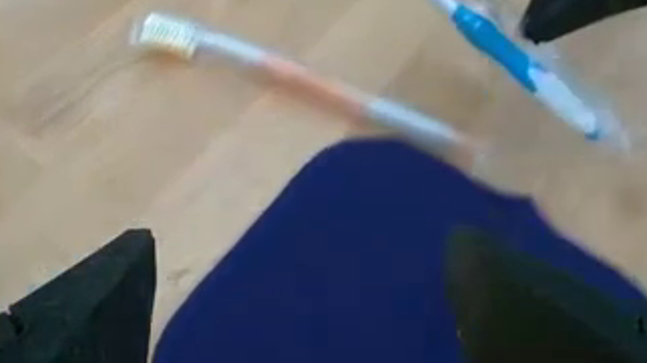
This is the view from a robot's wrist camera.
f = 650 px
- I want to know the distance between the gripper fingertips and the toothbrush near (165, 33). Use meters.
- 0.257 meters
